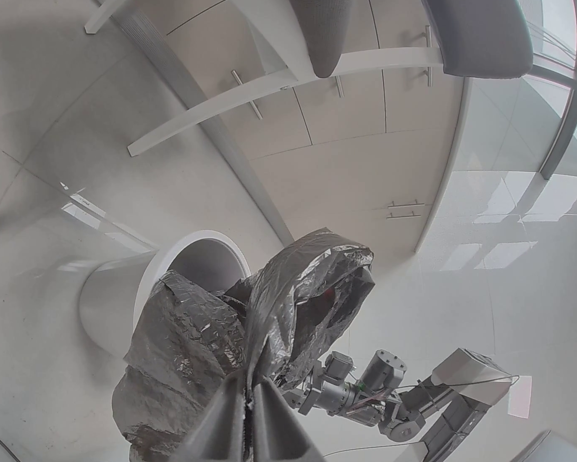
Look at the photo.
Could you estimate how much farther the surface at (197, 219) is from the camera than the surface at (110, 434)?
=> 15.4 inches.
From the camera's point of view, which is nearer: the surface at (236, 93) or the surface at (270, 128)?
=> The surface at (236, 93).
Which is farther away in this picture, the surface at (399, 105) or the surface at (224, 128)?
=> The surface at (224, 128).
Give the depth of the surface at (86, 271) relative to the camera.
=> 10.7 inches.
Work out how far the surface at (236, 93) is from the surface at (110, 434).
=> 26.2 inches.
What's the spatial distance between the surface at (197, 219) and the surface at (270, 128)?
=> 13.6 inches.
